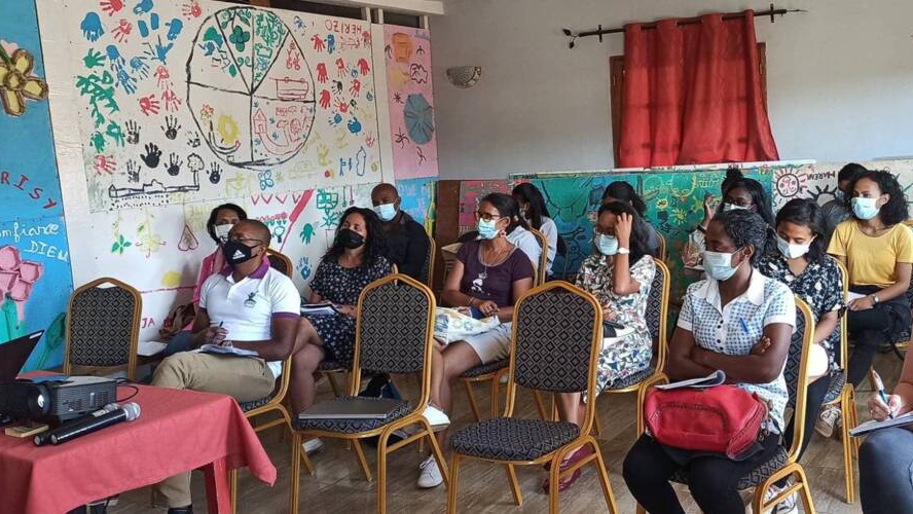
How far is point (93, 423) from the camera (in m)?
2.51
